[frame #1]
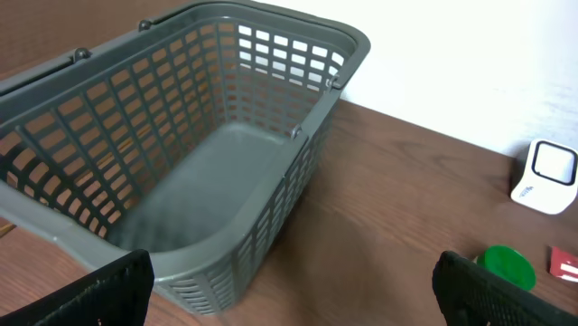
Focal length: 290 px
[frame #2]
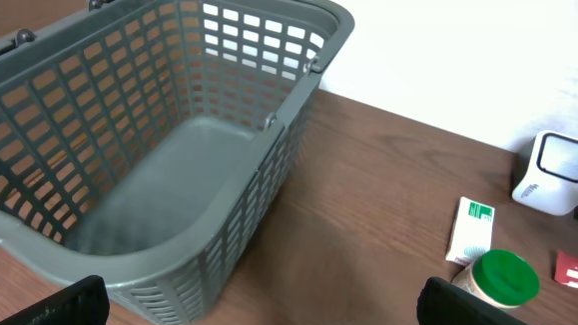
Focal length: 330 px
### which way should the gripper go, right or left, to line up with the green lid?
right

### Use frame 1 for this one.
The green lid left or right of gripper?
right

